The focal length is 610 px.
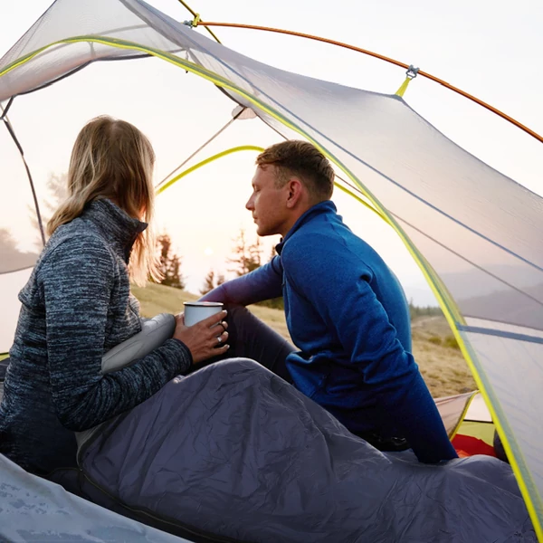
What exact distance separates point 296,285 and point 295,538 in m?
0.48

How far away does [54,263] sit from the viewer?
102 centimetres

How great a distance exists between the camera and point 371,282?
123 centimetres

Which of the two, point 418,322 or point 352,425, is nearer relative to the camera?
point 352,425

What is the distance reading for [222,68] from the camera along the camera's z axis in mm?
1265

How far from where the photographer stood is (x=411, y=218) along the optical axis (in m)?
1.04

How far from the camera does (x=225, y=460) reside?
0.98 metres

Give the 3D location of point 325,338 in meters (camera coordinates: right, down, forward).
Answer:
(0.11, 0.14, 1.27)

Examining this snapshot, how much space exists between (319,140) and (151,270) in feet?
1.94

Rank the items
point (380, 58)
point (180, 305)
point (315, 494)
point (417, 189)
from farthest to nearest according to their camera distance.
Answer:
1. point (180, 305)
2. point (380, 58)
3. point (417, 189)
4. point (315, 494)

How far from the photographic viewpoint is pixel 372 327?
1.07 metres

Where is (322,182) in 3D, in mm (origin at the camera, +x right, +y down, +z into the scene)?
(120, -210, 1438)

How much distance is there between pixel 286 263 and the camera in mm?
1210

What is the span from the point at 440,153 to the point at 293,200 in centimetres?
40

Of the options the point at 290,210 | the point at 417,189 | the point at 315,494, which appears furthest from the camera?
the point at 290,210

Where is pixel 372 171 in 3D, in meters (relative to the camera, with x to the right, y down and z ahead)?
(0.19, -0.18, 1.13)

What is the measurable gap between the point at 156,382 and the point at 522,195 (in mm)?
1074

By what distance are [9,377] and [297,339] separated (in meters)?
0.59

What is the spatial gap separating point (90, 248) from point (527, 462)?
2.44ft

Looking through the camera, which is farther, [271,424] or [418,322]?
[418,322]

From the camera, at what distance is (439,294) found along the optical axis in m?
0.91

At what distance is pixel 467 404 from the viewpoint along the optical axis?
82.3 inches
